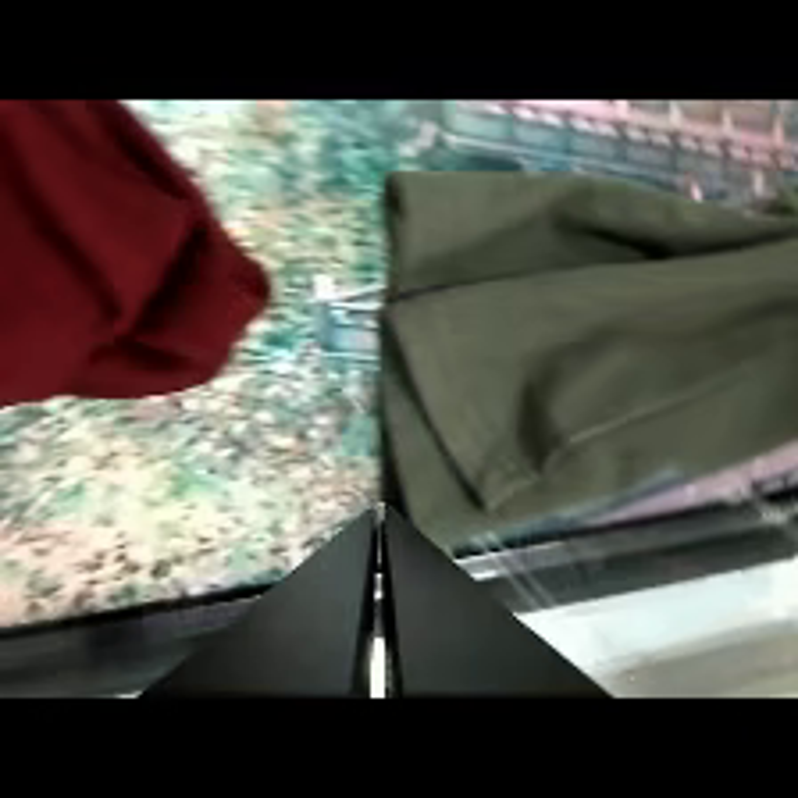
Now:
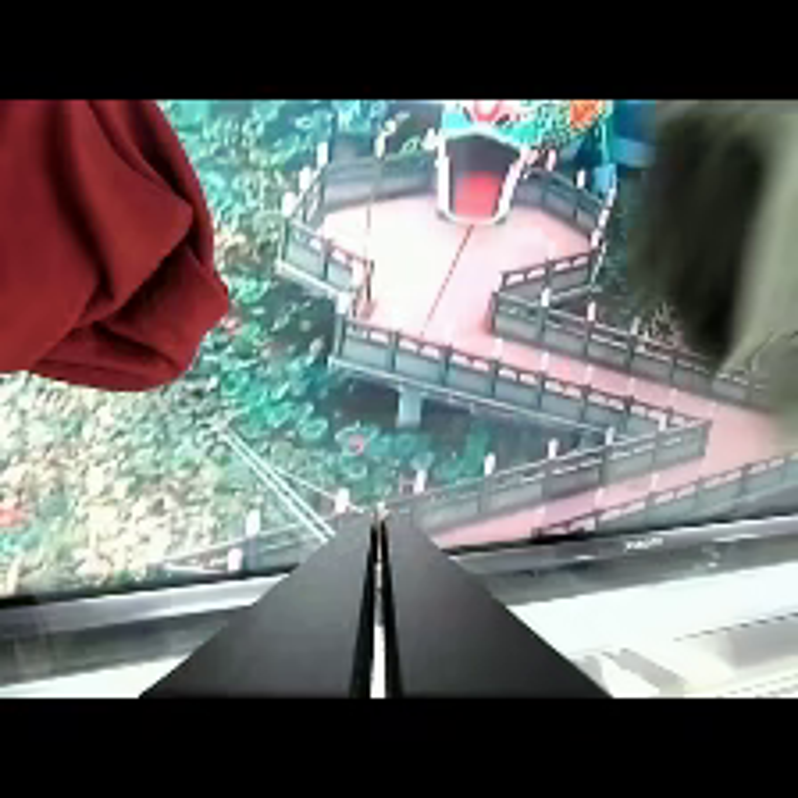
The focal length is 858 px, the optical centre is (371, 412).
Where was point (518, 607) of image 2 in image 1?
[636, 589]
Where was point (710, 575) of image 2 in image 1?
out of view
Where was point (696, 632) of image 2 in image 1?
out of view
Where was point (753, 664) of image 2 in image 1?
out of view
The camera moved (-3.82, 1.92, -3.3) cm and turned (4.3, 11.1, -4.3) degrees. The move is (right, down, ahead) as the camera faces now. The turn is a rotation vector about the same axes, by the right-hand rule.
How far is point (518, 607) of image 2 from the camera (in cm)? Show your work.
In image 1: (636, 589)
Lens distortion: small
With the camera's turn undone = (636, 589) rotated by (-4.3, -11.1, 4.3) degrees = (450, 662)
Shift in x = 450 - 518 = -68 px
Pixels from centre = 450 - 371 = 79 px
Depth = (focal length * move right - pixels from centre * move ahead) / shift = (858 * (-3.82) - 79 * (-3.3)) / (-68) = (-3277.56 - (-260.7)) / (-68) = -3016.86 / (-68) = 44.4 cm
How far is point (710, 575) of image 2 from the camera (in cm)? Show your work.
In image 1: out of view, so can't triangulate
Depth: about 50.5 cm
